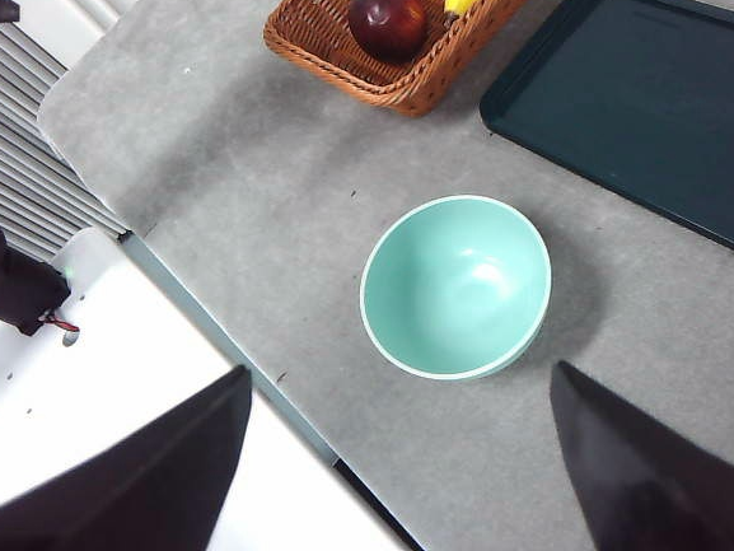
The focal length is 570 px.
If each half of the frame held a separate inventory, which half's inventory, left or right, would contain the dark tray at x=658, y=93?
right
Would the dark tray at x=658, y=93 be right of centre in a horizontally flipped copy of this image?
no
